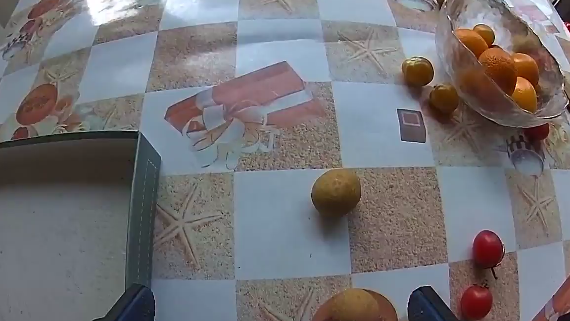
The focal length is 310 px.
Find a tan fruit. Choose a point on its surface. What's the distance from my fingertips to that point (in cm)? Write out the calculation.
Where the fingertips would meet: at (279, 278), depth ≈ 13.1 cm
Tan fruit: at (338, 189), depth ≈ 16.0 cm
Ahead = object depth - fingertip depth = 16.0 - 13.1 = 2.9 cm
Right of the fingertips ≈ 3.1 cm
Down from the fingertips ≈ -3.9 cm
Distance = √(ahead² + right² + down²) = √(2.9² + 3.1² + (-3.9)²) = 5.8 cm
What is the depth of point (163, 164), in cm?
18.5
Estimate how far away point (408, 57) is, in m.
0.210
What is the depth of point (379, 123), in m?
0.194
